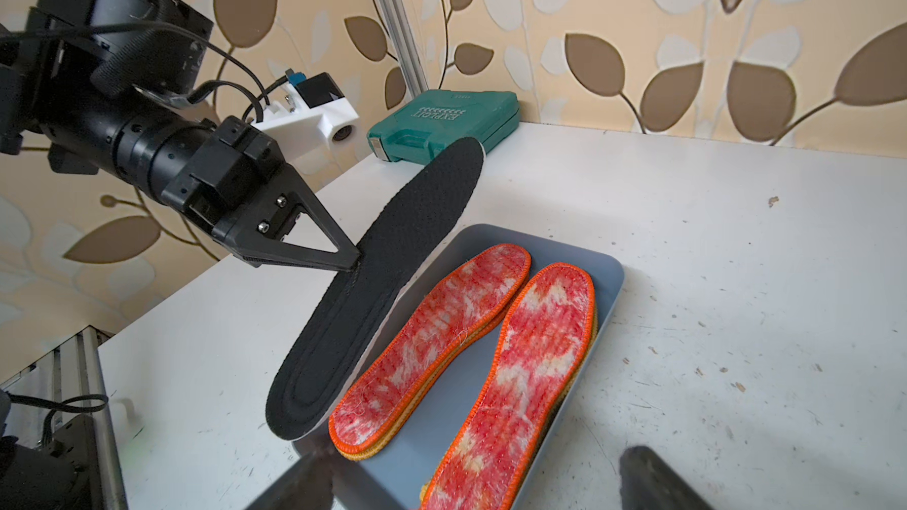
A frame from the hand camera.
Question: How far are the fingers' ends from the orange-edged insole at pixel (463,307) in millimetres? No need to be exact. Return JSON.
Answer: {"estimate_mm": 240}

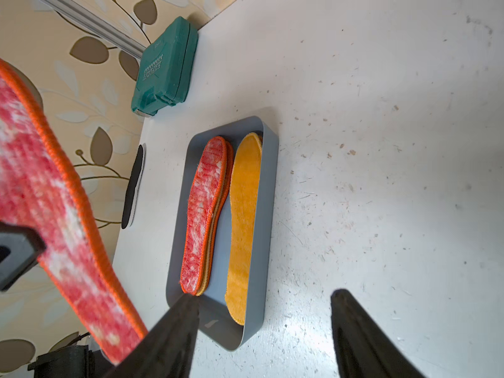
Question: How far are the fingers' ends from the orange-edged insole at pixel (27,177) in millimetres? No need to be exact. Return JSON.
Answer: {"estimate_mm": 157}

